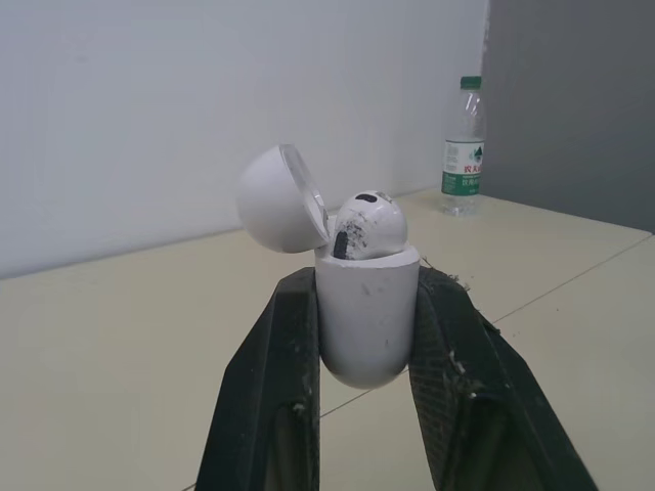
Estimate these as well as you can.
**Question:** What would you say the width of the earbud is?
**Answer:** 0.5in

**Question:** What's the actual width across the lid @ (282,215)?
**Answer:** 0.6in

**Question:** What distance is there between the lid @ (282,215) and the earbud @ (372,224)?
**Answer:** 0.7in

